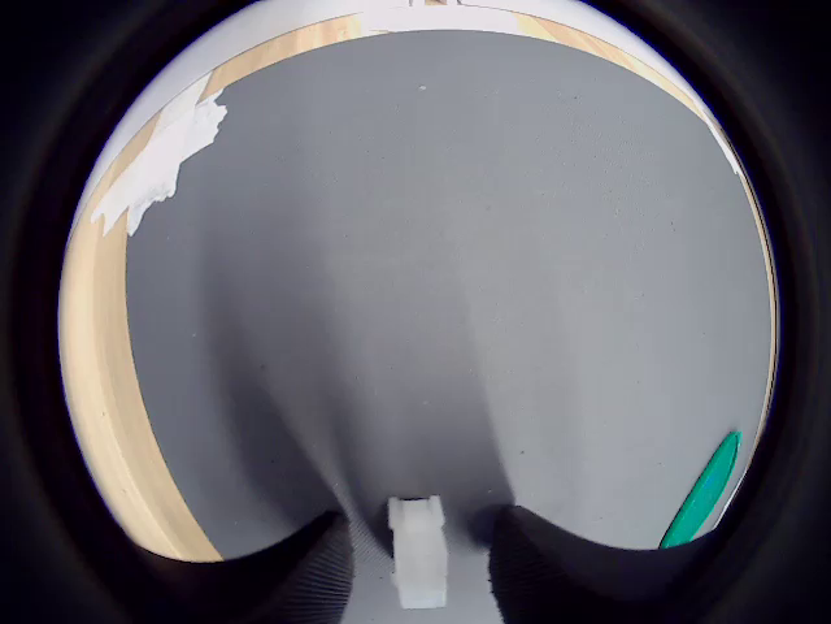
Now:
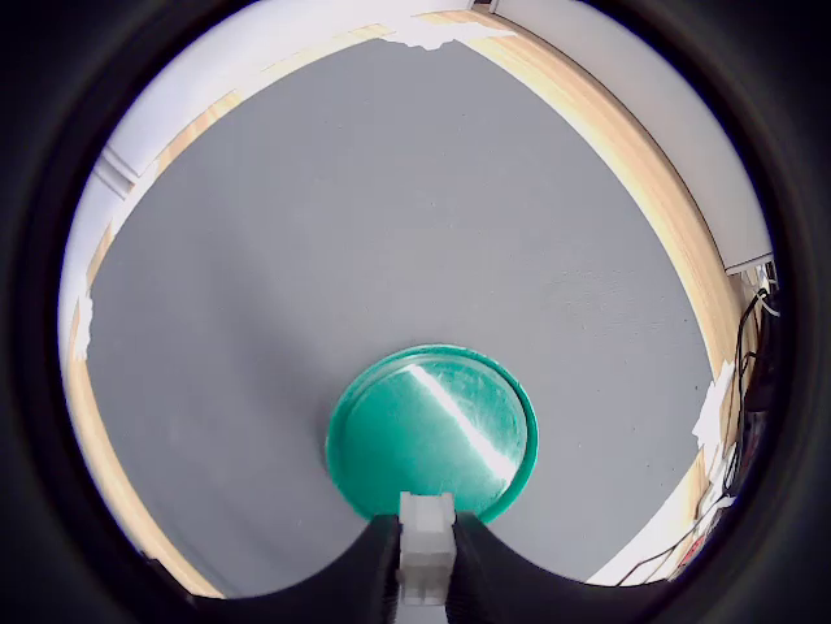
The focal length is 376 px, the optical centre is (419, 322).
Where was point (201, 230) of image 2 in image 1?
[679, 215]
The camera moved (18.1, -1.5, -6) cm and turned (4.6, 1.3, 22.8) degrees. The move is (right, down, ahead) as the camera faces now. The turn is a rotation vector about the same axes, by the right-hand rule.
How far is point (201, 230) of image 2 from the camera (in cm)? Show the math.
In image 1: (679, 215)
Lens distortion: too large to triangulate
Depth ≈ 14.9 cm
